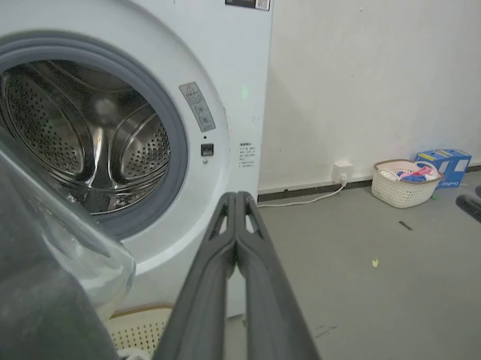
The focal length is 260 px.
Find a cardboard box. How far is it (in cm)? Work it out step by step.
Location: (449, 160)
Opposite edges: (442, 149), (442, 187)
Span in the image = 187 - 149 = 38 px
True span ~ 20.6 cm
Depth = focal length * true span / span in the image = 260 * 20.6 / 38 = 140.9 cm
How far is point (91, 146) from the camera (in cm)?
71.9
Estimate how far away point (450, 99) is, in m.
1.253
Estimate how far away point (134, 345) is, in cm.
54.2
